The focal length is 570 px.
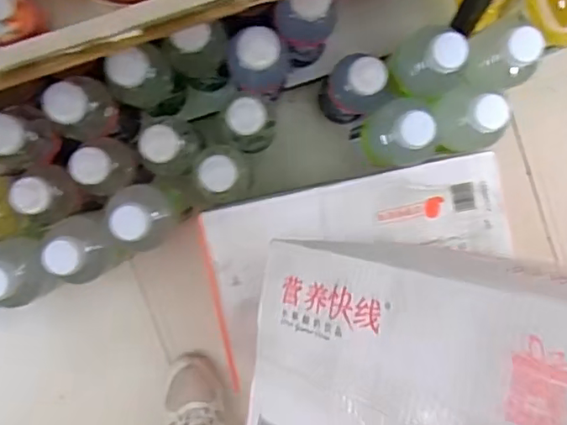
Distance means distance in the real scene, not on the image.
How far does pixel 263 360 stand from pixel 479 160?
0.336m

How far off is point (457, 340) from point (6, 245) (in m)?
0.499

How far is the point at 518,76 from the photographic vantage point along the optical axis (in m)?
0.639

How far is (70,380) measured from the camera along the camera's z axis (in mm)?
1121

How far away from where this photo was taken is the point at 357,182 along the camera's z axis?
2.095 ft

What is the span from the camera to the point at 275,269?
50.2 centimetres

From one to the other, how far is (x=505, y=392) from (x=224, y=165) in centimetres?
37.2

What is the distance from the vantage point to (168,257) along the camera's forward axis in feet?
2.746

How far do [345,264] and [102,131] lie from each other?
1.157ft

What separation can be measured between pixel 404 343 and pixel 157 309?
52.4cm

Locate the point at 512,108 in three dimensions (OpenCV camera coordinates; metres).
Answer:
(0.340, -0.154, 0.840)

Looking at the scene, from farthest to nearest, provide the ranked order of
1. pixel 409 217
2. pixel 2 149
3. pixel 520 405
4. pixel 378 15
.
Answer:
pixel 378 15
pixel 409 217
pixel 2 149
pixel 520 405

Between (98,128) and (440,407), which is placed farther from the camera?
(98,128)

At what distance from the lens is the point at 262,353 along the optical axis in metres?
0.512

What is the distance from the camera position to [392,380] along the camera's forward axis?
40.5 cm

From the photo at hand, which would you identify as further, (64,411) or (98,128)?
(64,411)

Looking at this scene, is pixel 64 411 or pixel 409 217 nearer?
pixel 409 217

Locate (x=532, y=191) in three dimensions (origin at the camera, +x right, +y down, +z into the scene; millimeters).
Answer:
(374, -32, 851)

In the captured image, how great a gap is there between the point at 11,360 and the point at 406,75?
0.903 m

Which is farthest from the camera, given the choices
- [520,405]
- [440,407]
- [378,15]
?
[378,15]

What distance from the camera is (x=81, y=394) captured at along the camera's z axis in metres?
1.126

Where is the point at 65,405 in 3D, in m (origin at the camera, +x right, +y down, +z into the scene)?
(-0.429, 0.380, 1.121)

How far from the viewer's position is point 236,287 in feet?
2.122
